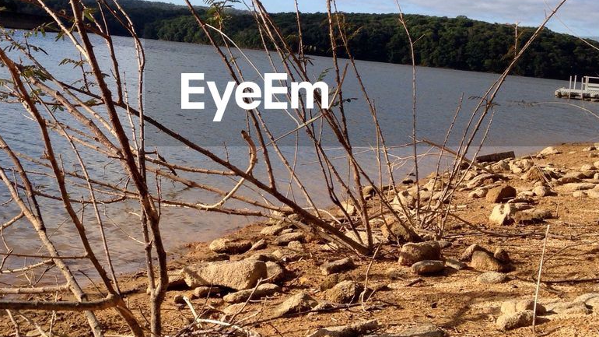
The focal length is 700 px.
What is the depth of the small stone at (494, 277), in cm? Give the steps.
Edges: (477, 278), (508, 278)
Actual span: about 18.6 cm
Span in the image = 508 - 477 = 31 px
Depth = focal length * actual span / span in the image = 700 * 18.6 / 31 = 420.0 cm
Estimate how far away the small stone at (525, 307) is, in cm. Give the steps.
Edges: (500, 307), (544, 307)
Actual span: about 21.6 cm
Span in the image = 544 - 500 = 44 px
Depth = focal length * actual span / span in the image = 700 * 21.6 / 44 = 343.6 cm
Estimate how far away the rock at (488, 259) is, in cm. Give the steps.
Edges: (469, 259), (503, 267)
Actual span: about 22.3 cm
Span in the image = sqrt((503 - 469)^2 + (267 - 259)^2) = 35 px
Depth = focal length * actual span / span in the image = 700 * 22.3 / 35 = 446.0 cm
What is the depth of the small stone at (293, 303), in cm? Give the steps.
Edges: (274, 311), (315, 299)
Actual span: about 24.3 cm
Span in the image = sqrt((315 - 274)^2 + (311 - 299)^2) = 43 px
Depth = focal length * actual span / span in the image = 700 * 24.3 / 43 = 395.6 cm
